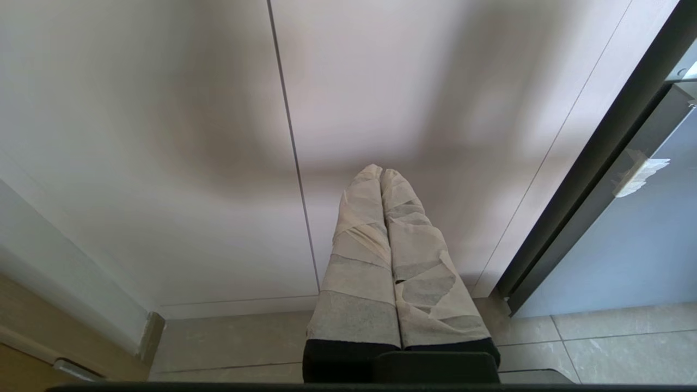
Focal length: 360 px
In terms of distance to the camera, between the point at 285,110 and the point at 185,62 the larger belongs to the point at 285,110.
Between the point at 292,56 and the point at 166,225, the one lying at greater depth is the point at 166,225.
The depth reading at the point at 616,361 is 38.6 inches.
